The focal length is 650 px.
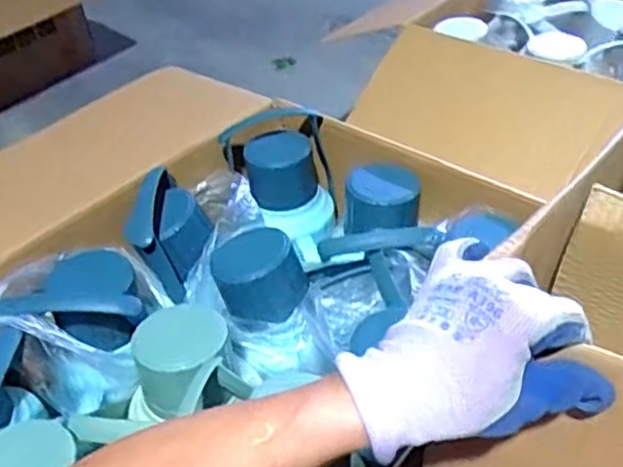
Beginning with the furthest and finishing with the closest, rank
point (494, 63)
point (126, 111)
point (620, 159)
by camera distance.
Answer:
point (126, 111) > point (494, 63) > point (620, 159)

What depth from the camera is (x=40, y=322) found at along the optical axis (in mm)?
724

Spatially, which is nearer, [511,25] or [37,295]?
[37,295]

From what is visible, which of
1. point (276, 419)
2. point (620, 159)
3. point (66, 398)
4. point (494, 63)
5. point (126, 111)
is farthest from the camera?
point (126, 111)

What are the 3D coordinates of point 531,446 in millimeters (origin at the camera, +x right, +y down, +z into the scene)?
(138, 134, 402)

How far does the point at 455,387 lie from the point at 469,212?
50.6 cm

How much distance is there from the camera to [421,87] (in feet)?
3.71

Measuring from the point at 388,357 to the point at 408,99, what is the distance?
2.846 ft

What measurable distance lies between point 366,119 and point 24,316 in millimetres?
671

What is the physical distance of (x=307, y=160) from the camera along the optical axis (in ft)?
3.20

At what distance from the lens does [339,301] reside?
0.79m

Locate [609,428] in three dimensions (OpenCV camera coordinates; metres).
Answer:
(0.168, 0.110, 0.359)

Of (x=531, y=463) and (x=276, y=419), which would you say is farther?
(x=531, y=463)

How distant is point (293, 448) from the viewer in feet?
1.03

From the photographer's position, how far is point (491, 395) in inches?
12.38

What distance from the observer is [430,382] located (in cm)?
31.8

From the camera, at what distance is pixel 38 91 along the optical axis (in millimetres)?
2222

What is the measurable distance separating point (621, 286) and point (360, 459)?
1.015 ft

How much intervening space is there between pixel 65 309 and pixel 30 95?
1.70m

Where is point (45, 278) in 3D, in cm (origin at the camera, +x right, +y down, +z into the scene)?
(-32.6, 5.5, 80.2)

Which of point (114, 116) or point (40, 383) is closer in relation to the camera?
point (40, 383)

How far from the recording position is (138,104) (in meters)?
1.23

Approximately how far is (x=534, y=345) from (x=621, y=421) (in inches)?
3.32
